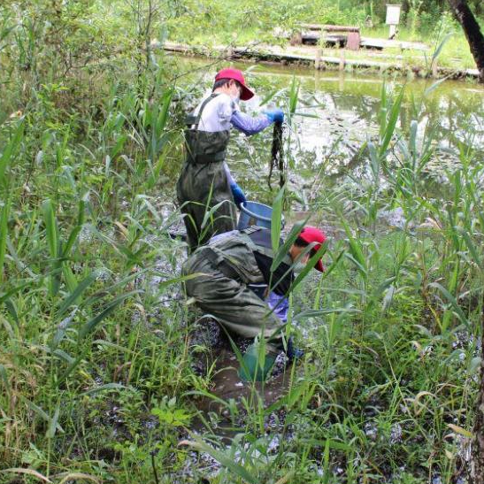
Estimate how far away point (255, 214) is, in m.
4.62
